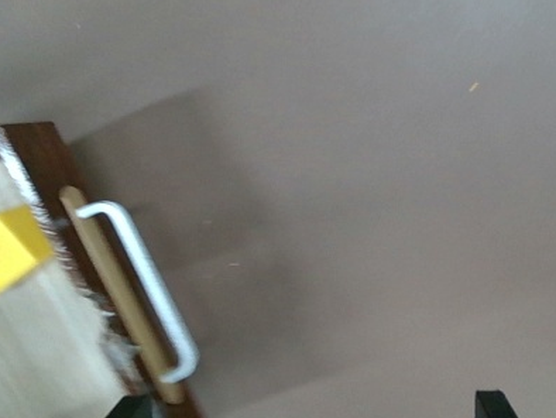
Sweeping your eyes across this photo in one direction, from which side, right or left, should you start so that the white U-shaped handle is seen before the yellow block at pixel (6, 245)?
right

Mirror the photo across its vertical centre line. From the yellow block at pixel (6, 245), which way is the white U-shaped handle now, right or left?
left

